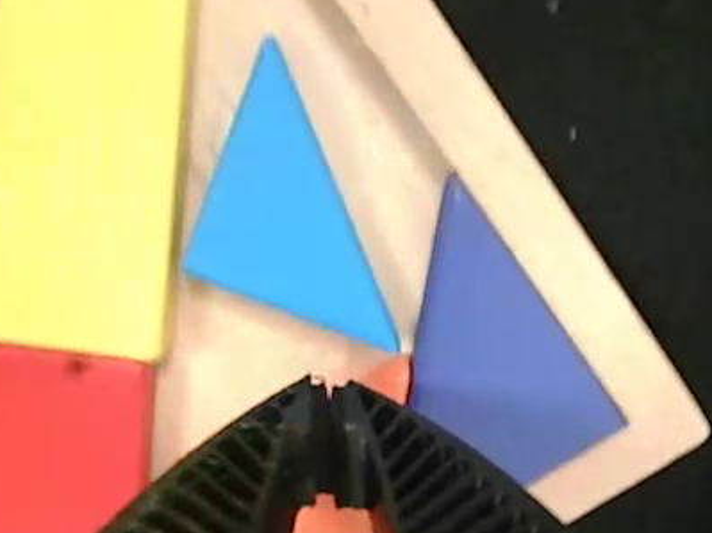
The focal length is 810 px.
Operator: How far away does pixel (131, 523) sit from the point where this was shot, in mm? Digits only.
Robot: 94
Operator: How far away does pixel (538, 211) sit from the point where this was shot, in mm? Digits only.
Robot: 117
Operator: How far away does pixel (591, 120) sit from the point where this was shot, in mm? Digits only.
Robot: 117
Operator: How far away does pixel (463, 261) sit from the point where this was shot, in mm? Digits only.
Robot: 118
Operator: How far away does pixel (641, 232) sit from the point where this was shot, in mm? Digits only.
Robot: 122
Operator: How far away does pixel (175, 20) sit from the point where this was shot, in mm? Digits only.
Robot: 109
